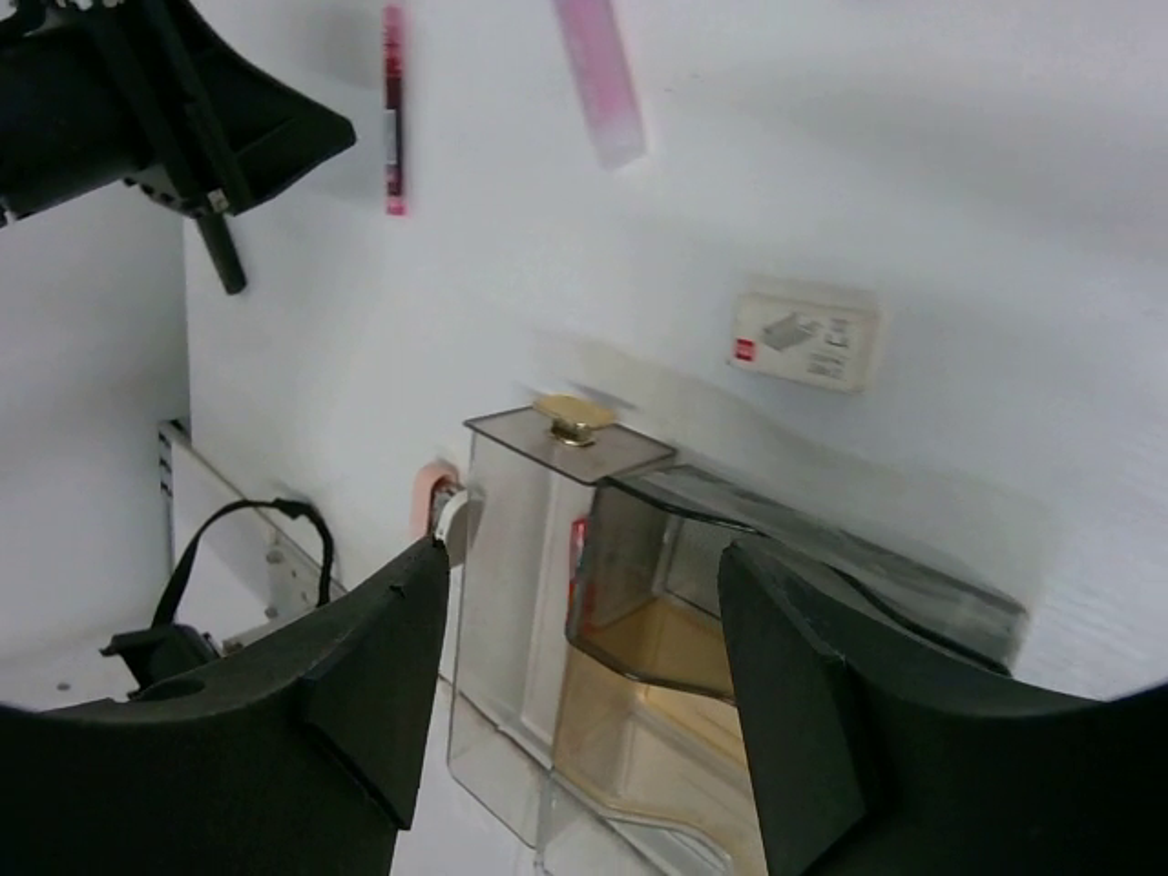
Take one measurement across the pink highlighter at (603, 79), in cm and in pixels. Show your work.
Physical size ≈ 2.4 cm
Edge pixels: (577, 87), (628, 72)
Apparent size = √((628 − 577)² + (87 − 72)²) = 53 px
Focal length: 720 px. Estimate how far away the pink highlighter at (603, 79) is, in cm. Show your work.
Depth = focal length × physical size ÷ apparent size = 720 × 2.4 ÷ 53 = 32.6 cm
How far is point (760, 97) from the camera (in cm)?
28.2
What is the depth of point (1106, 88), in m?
0.216
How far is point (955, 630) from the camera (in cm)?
22.9
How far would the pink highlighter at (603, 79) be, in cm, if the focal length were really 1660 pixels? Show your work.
Depth = focal length × physical size ÷ apparent size = 1660 × 2.4 ÷ 53 = 75.2 cm
